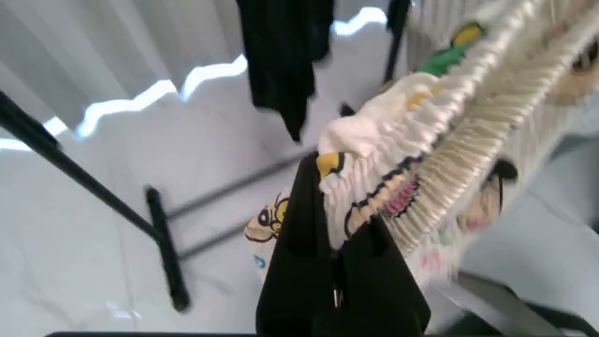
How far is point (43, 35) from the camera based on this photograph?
0.85m

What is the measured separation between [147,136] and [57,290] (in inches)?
20.99

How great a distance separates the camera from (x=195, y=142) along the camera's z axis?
3.502 ft

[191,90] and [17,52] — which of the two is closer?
[17,52]

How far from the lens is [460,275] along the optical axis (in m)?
0.56

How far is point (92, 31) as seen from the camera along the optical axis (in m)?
0.89

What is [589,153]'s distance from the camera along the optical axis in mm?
951

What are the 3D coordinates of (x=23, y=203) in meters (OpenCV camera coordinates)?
(-0.859, 0.107, 0.961)

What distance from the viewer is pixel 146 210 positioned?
94.3 cm

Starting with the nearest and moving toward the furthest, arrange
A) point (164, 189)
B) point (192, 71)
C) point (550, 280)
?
point (550, 280) → point (164, 189) → point (192, 71)

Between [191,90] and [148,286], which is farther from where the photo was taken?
[191,90]

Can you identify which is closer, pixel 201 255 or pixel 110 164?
pixel 201 255

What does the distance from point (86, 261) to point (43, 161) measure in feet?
1.42

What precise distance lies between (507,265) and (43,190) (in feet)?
4.59

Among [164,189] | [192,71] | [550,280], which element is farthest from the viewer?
[192,71]

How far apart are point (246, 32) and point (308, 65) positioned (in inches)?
4.58

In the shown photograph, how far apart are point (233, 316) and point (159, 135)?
67.5 centimetres

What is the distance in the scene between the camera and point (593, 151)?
0.95 meters

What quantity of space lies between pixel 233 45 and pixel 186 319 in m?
0.91

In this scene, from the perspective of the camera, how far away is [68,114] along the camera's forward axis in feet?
3.38

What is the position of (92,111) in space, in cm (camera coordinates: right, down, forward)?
(-73.1, -21.0, 109.3)

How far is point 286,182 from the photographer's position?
0.97 metres

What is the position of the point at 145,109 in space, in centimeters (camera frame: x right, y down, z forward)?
(-56.3, -23.0, 114.6)
